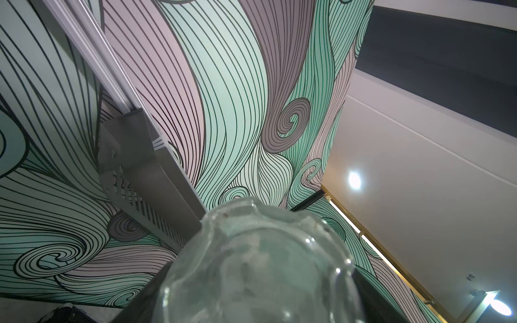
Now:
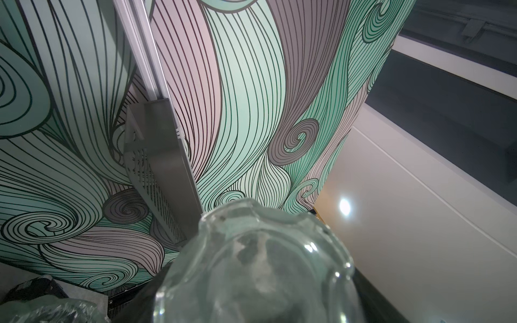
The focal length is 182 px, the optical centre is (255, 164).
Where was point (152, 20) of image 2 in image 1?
[105, 28]
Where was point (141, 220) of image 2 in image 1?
[149, 233]
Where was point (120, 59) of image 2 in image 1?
[83, 77]
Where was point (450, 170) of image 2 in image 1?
[458, 121]
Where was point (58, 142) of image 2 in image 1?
[45, 175]
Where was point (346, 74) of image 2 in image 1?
[329, 43]
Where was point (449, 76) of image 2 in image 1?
[443, 21]
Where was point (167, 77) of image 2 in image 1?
[138, 86]
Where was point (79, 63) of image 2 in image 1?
[41, 91]
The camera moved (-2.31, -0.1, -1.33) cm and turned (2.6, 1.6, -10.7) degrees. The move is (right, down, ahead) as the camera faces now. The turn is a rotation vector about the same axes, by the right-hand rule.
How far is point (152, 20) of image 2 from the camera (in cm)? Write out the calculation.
Match in image 1: (105, 28)
Lens distortion: small, but non-square pixels can throw off triangulation
Depth ≈ 23.8 cm
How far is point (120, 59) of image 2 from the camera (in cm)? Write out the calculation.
Match in image 1: (83, 77)
Lens distortion: small, but non-square pixels can throw off triangulation
Depth ≈ 25.1 cm
